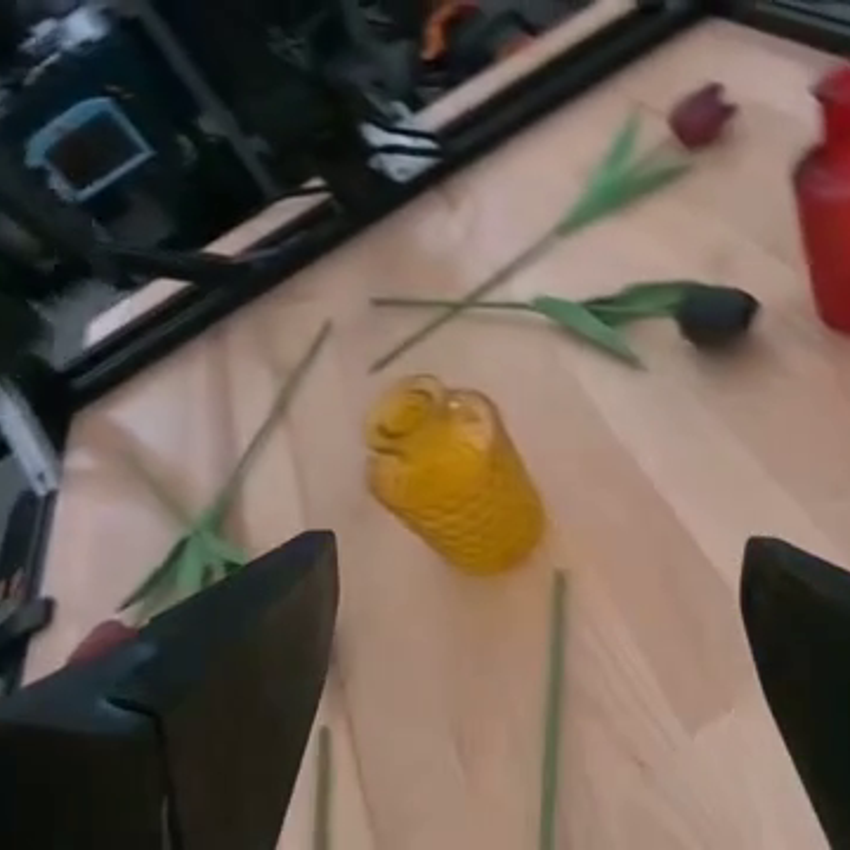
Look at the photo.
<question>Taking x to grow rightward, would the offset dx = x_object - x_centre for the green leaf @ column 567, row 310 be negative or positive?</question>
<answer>Positive</answer>
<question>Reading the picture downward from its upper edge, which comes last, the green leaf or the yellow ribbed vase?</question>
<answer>The yellow ribbed vase</answer>
